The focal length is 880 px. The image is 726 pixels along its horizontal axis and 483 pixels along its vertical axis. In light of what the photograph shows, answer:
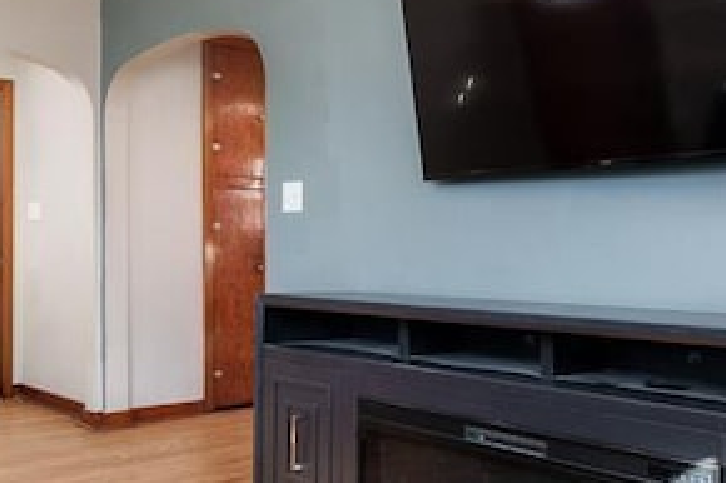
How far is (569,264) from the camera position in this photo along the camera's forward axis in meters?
2.72

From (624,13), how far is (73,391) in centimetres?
415

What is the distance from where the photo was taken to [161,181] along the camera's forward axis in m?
5.25

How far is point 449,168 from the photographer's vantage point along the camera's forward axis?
2.95 m

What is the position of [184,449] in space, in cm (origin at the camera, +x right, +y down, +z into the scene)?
(-93, 108, 447)

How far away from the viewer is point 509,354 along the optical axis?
2.71 metres

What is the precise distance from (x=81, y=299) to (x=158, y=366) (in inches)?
24.3

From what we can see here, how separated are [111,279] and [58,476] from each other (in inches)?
55.0

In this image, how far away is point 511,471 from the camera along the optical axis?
2333 mm

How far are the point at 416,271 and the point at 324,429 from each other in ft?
2.28

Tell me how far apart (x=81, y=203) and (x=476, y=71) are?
124 inches

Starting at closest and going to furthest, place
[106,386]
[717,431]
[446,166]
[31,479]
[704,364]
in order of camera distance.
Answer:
[717,431] < [704,364] < [446,166] < [31,479] < [106,386]

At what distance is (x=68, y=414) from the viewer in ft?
17.5

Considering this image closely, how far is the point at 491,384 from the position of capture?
233 centimetres

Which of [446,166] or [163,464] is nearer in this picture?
[446,166]

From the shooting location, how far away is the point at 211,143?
17.8 ft

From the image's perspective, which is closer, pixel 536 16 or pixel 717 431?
pixel 717 431

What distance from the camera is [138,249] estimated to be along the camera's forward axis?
5.14 meters

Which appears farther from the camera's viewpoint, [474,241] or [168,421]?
[168,421]

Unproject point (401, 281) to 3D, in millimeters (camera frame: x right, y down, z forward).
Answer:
(140, 150, 3250)

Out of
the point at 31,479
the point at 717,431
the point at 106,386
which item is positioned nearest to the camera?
the point at 717,431

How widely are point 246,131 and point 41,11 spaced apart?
142 centimetres

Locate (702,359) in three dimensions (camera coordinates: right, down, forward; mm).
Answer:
(897, 314, 2355)
